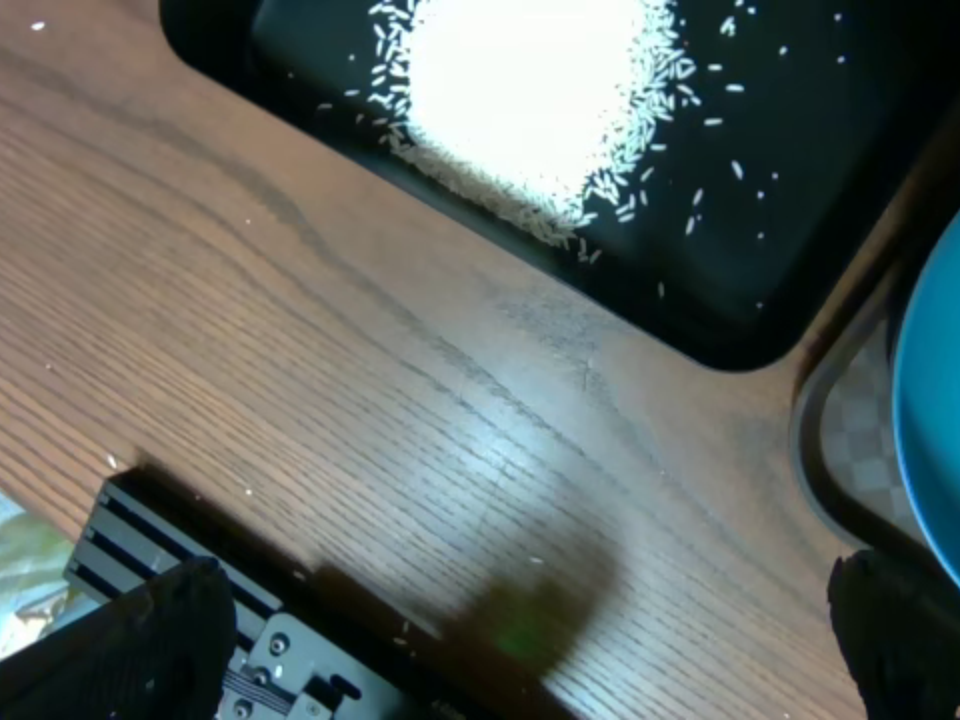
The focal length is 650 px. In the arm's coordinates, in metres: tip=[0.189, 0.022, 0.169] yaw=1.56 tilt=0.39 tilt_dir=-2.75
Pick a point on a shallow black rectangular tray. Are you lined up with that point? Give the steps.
Shallow black rectangular tray: pixel (831, 123)
Where the gripper would land: (595, 401)
Gap right in the picture: about 0.087 m
Gap up in the picture: about 0.110 m
Picture right, in the arm's axes = (cos(yaw), sin(yaw)) = (cos(1.56), sin(1.56)) = (0.011, 1.000)
Picture up, in the arm's axes = (-sin(yaw), cos(yaw)) = (-1.000, 0.011)
Move = gap right * picture right + gap up * picture up = 0.087 * (0.011, 1.000) + 0.110 * (-1.000, 0.011) = (-0.109, 0.088) m
Target = tip + move = (0.189, 0.022) + (-0.109, 0.088) = (0.080, 0.110) m
Length of the move = sqrt((-0.109)^2 + 0.088^2) = 0.140 m
Lined up (within 0.02 m)? 0.140 >= 0.02, so no
